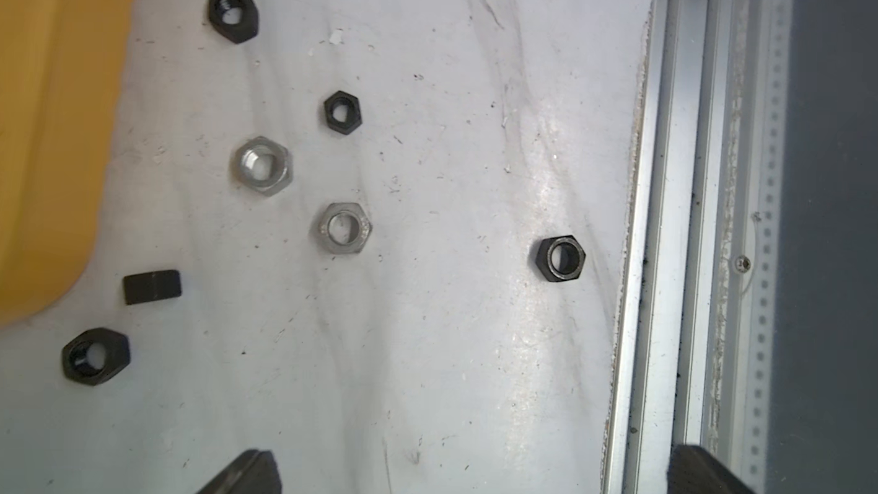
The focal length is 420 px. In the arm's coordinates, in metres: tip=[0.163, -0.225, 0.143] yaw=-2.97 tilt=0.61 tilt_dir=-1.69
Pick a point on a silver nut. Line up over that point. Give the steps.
Silver nut: at (343, 227)
Going straight down, the gripper lands at: (407, 356)
Offset right in the picture ≈ -0.034 m
Offset up in the picture ≈ 0.063 m
Picture right, in the arm's axes = (cos(yaw), sin(yaw)) = (cos(-2.97), sin(-2.97)) = (-0.985, -0.171)
Picture up, in the arm's axes = (-sin(yaw), cos(yaw)) = (0.171, -0.985)
Move = offset right × picture right + offset up × picture up = -0.034 × (-0.985, -0.171) + 0.063 × (0.171, -0.985) = (0.044, -0.056) m
Target = tip + move = (0.163, -0.225) + (0.044, -0.056) = (0.207, -0.281) m
Distance to move = √(0.044² + (-0.056)²) = 0.071 m
Lined up before the move (within 0.02 m)? 0.071 ≥ 0.02, so no
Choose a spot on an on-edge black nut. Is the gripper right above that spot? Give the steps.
On-edge black nut: at (558, 252)
Going straight down, the gripper lands at: (407, 356)
Offset right in the picture ≈ 0.084 m
Offset up in the picture ≈ 0.051 m
Picture right, in the arm's axes = (cos(yaw), sin(yaw)) = (cos(-2.97), sin(-2.97)) = (-0.985, -0.171)
Picture up, in the arm's axes = (-sin(yaw), cos(yaw)) = (0.171, -0.985)
Move = offset right × picture right + offset up × picture up = 0.084 × (-0.985, -0.171) + 0.051 × (0.171, -0.985) = (-0.074, -0.065) m
Target = tip + move = (0.163, -0.225) + (-0.074, -0.065) = (0.089, -0.290) m
Distance to move = √((-0.074)² + (-0.065)²) = 0.098 m
Lined up (within 0.02 m)? 0.098 ≥ 0.02, so no
